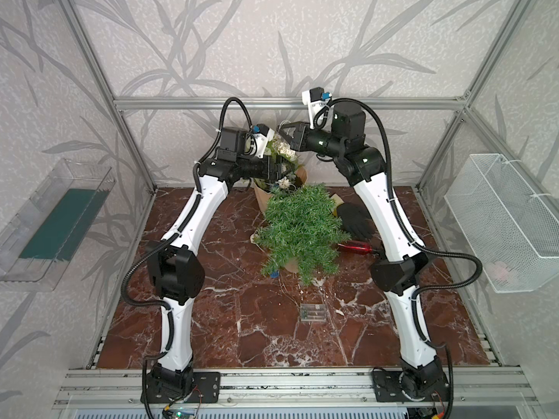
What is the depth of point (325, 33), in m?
0.822
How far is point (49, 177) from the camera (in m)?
0.710
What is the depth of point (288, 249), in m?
0.822
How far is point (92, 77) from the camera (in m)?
0.873
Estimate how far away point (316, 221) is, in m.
0.738
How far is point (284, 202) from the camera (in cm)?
70.7
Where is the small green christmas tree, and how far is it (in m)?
(302, 234), 0.759 m
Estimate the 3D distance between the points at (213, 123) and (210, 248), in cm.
46.0
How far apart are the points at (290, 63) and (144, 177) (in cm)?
73.8
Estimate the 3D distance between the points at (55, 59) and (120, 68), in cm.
18.0
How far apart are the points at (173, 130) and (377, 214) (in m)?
0.814
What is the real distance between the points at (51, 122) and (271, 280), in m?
0.762
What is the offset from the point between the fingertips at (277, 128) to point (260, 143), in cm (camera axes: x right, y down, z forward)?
-4.5, 3.1, 3.8
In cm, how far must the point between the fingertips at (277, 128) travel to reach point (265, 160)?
8.9
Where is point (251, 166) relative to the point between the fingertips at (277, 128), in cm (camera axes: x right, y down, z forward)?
-6.8, 9.7, 0.7
